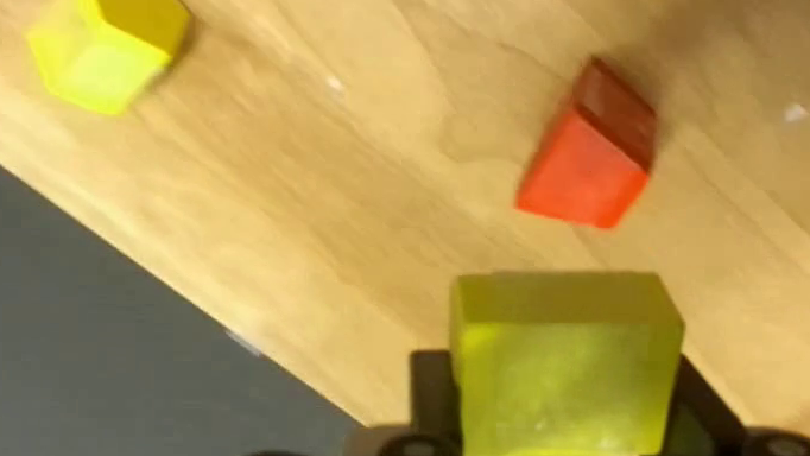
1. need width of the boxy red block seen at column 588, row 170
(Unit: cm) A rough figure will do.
Probably around 3 cm.
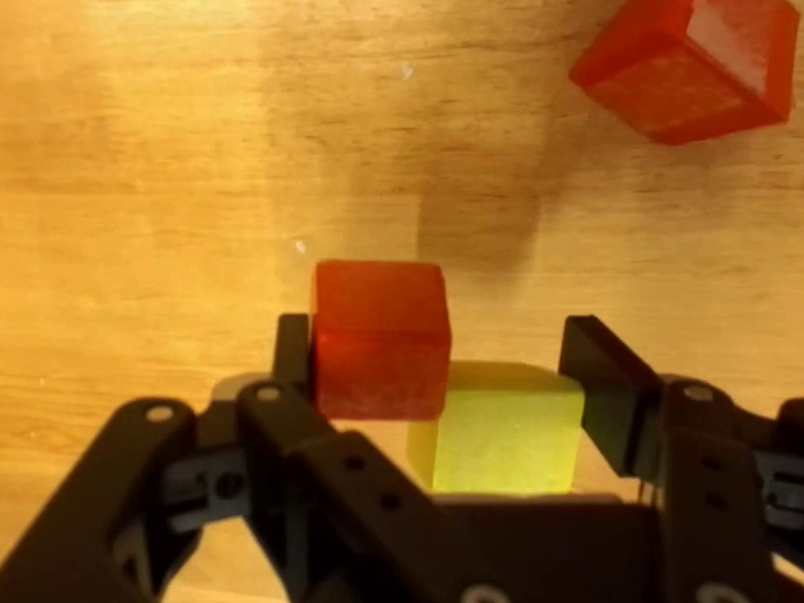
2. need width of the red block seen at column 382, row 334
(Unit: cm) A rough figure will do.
Probably around 3 cm.
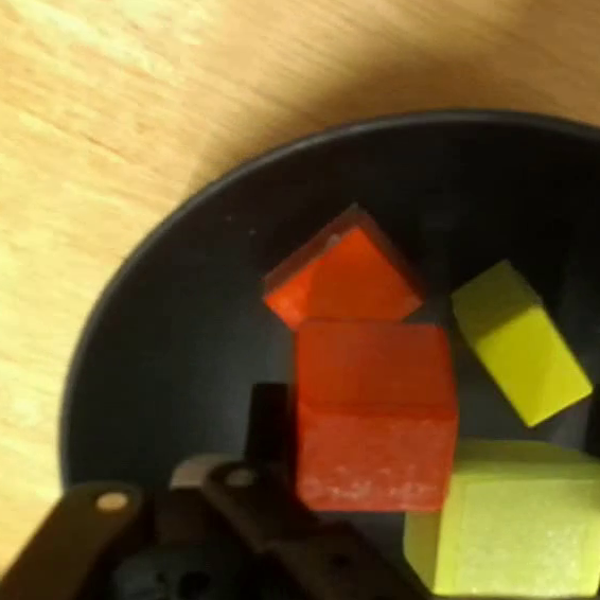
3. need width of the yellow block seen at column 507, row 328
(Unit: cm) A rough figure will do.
Probably around 2 cm.
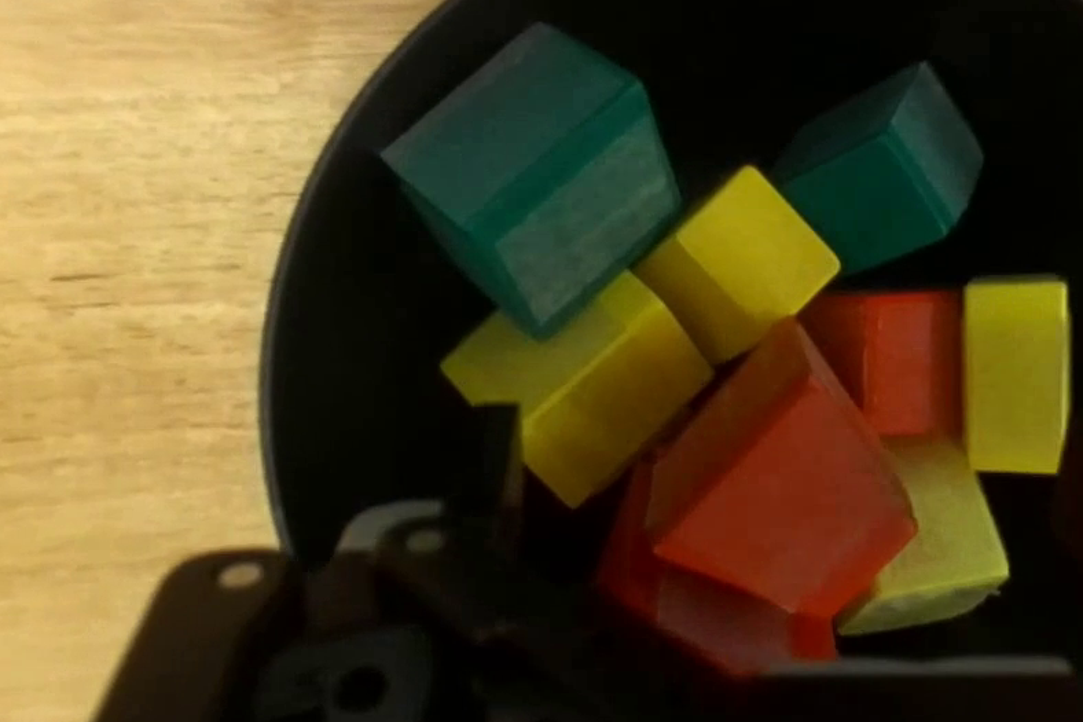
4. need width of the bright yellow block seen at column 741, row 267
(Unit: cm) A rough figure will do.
Probably around 3 cm.
